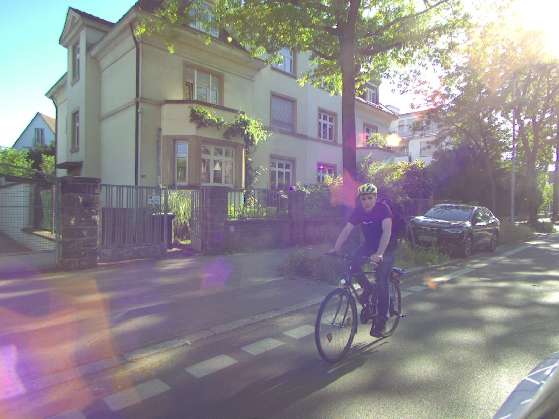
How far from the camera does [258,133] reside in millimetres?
15560

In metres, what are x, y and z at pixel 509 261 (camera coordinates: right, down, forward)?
(6.46, 1.41, 10.25)

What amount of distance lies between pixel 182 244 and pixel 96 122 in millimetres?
8774

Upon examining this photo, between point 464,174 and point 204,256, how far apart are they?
24353 mm

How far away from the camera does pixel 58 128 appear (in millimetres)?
20913

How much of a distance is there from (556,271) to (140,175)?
41.9 ft

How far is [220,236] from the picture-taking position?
9361 millimetres

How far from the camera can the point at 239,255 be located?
895cm

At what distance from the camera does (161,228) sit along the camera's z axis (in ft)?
27.1

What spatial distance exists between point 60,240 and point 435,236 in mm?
10320

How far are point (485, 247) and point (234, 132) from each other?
10.6 metres

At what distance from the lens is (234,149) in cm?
1474

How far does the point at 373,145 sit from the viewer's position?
2342 centimetres

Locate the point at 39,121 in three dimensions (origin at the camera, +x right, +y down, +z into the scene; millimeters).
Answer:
(-36710, -12981, 50589)

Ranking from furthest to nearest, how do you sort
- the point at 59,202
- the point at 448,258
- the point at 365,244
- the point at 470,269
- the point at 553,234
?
the point at 553,234 > the point at 448,258 > the point at 470,269 > the point at 59,202 > the point at 365,244

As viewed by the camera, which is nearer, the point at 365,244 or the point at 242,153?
the point at 365,244

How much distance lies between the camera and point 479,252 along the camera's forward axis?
12024mm

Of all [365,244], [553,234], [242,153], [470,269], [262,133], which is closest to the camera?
[365,244]

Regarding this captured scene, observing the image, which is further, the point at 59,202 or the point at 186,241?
the point at 186,241

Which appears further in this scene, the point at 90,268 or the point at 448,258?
the point at 448,258

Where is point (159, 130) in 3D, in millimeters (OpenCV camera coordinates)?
(-4707, -2987, 13280)

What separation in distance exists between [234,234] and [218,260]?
5.12 ft

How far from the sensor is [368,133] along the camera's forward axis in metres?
25.2
